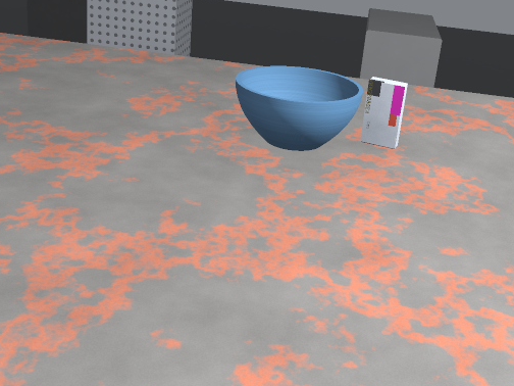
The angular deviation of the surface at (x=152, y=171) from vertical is 90°.
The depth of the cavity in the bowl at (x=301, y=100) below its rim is 4.6 centimeters.
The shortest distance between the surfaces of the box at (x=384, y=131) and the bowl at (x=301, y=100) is 0.7 centimeters.
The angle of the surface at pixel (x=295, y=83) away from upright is 17°.
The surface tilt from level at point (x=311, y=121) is 71°.
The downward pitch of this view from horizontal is 25°.
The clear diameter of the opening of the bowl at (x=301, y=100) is 10.3 centimeters.
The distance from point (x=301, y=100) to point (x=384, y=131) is 8.5 centimeters.
